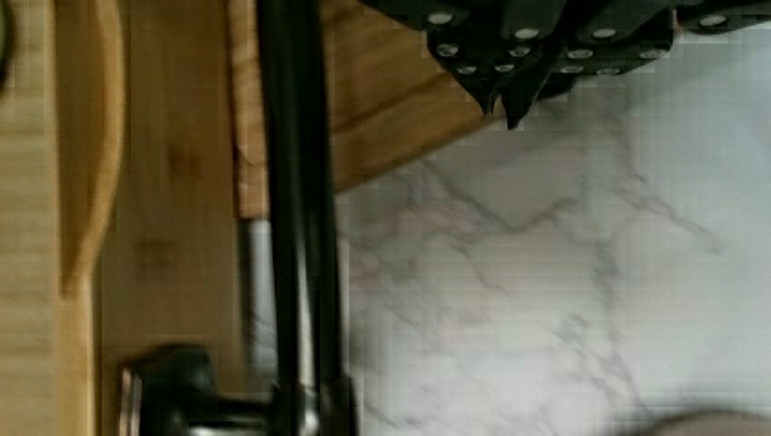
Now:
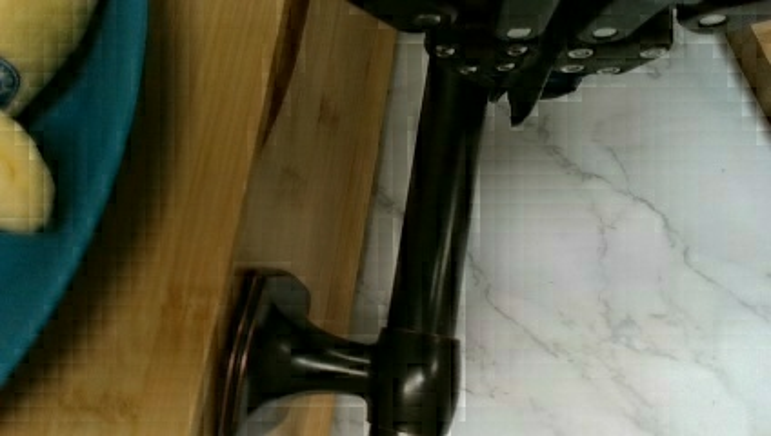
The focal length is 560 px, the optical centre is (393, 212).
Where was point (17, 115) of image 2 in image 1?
out of view
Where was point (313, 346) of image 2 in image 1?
moved
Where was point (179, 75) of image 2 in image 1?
out of view
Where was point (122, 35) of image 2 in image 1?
out of view
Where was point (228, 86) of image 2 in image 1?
out of view
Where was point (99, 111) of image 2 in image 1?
out of view
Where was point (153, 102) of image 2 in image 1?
out of view
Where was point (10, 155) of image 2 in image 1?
out of view
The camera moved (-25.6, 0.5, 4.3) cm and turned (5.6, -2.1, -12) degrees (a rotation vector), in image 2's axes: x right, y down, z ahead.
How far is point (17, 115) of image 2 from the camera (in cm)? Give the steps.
In image 1: out of view, so can't triangulate
Estimated depth: about 14.0 cm
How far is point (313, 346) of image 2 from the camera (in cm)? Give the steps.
In image 1: it moved, so can't triangulate
Estimated depth: about 14.9 cm
